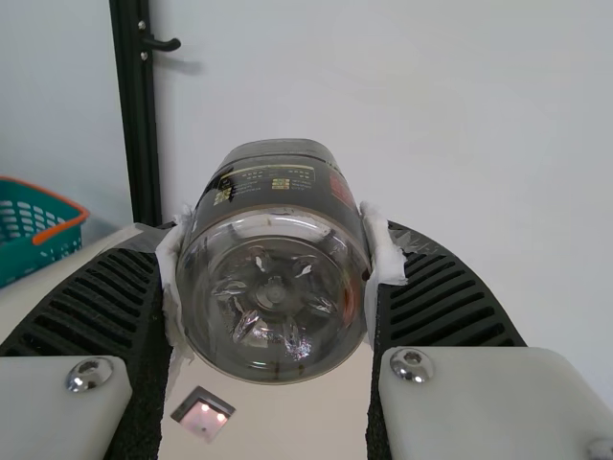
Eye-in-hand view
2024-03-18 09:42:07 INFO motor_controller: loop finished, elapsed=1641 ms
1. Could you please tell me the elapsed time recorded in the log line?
The recorded elapsed time is 1641 ms.
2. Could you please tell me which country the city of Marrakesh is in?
Marrakesh is in Morocco.
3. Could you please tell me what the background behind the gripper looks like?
The background is a plain, pale wall.
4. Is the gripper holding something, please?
Yes, it is.
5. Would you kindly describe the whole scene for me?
A gripper with black ribbed fingers holds a clear plastic bottle with a dark label, its base facing the camera. A black upright post with a small hook stands against a pale wall, and part of a teal basket with an orange rim shows at the left.
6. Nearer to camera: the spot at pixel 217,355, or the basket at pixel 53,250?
the spot at pixel 217,355
